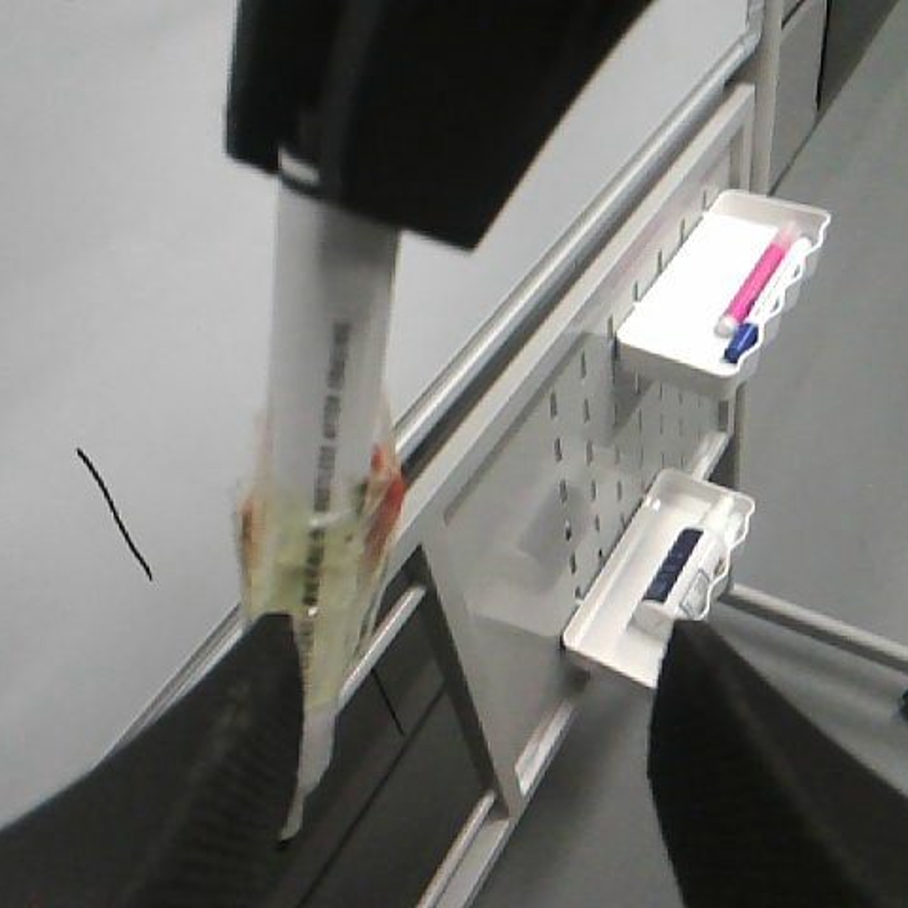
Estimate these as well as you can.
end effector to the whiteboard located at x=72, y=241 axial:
15.6cm
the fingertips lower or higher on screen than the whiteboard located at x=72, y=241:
lower
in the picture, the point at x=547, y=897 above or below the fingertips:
below
